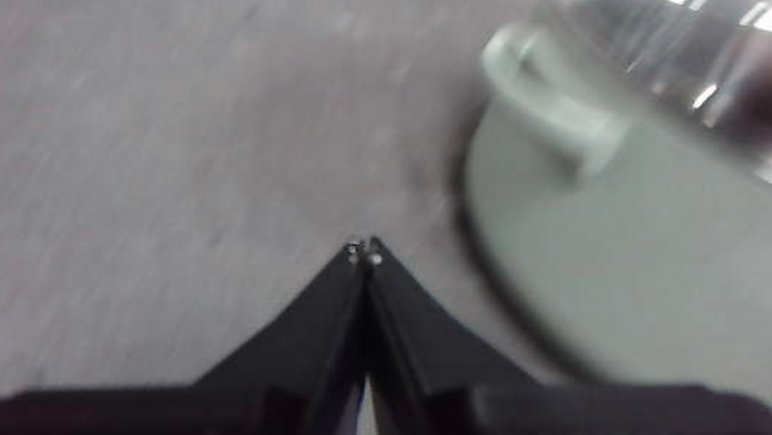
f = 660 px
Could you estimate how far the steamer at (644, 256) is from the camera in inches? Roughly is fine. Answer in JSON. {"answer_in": 10}
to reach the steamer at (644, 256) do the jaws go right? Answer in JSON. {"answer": true}
